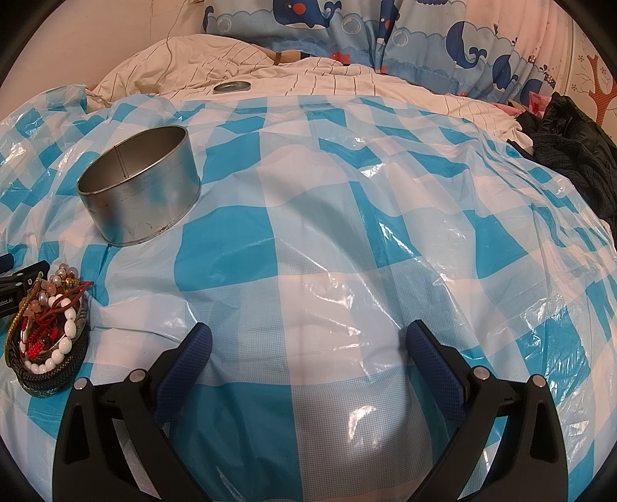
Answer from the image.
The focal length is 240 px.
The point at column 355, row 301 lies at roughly 4.3 inches from the camera.
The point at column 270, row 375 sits 3.6 inches from the camera.
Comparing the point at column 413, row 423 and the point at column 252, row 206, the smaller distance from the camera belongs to the point at column 413, row 423.
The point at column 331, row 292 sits 4.4 inches from the camera.
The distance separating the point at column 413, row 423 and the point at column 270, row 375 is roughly 2.7 inches.
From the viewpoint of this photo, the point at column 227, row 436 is 2.9 inches away.
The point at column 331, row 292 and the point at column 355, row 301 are 0.5 inches apart.
